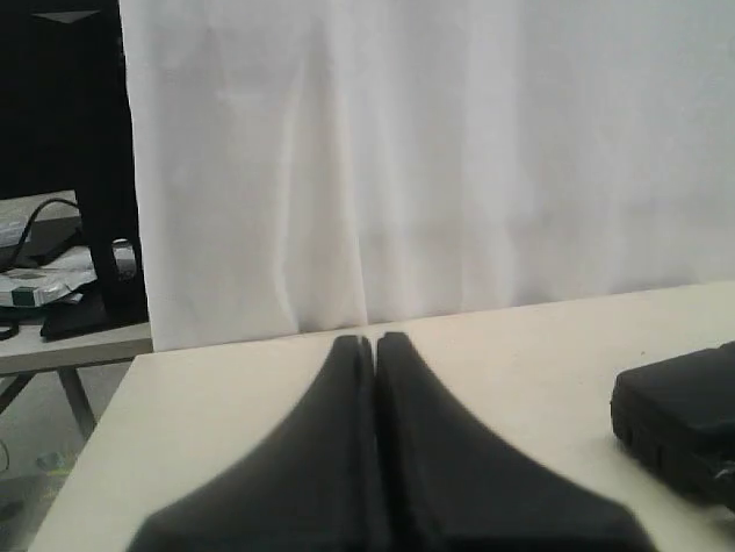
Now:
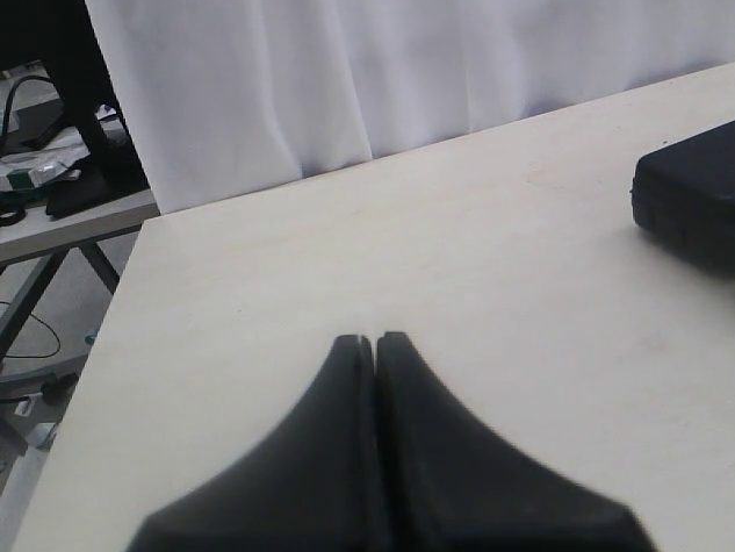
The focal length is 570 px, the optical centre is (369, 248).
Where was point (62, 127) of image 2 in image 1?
[70, 245]
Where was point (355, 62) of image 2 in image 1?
[364, 237]
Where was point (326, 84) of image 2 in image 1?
[335, 252]
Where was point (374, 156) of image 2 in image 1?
[369, 322]
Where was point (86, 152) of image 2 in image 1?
[92, 278]
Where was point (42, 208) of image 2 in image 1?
[37, 327]
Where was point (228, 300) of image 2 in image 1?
[208, 456]
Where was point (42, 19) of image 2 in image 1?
[86, 159]
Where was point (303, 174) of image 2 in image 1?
[299, 330]
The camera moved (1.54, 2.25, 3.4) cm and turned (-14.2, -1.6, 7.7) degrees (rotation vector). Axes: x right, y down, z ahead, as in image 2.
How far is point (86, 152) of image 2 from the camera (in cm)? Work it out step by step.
In image 1: (92, 278)
Lens distortion: small
With the camera's turn undone = (92, 278) rotated by (14.2, 1.6, -7.7) degrees = (106, 172)
Disparity in x = 106 - 86 = 20 px
Pixels from centre = 106 - 369 = -263 px
Depth = (focal length * move right - pixels from centre * move ahead) / disparity = (570 * 1.54 - (-263) * 3.4) / 20 = (877.8 - (-894.2)) / 20 = 1772 / 20 = 88.6 cm
